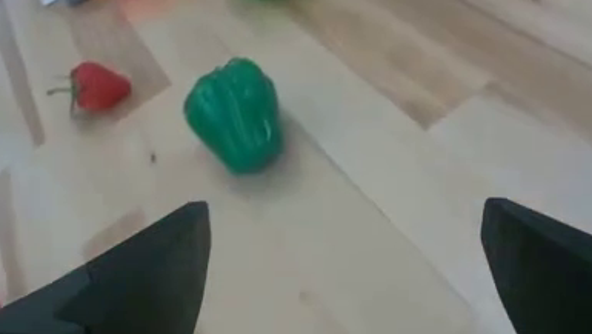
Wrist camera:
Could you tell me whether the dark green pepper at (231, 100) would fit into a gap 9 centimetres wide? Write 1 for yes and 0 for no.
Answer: 1
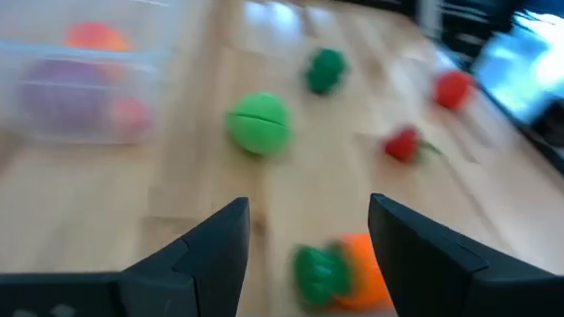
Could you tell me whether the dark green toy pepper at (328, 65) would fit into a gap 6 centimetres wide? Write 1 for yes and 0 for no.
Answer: 1
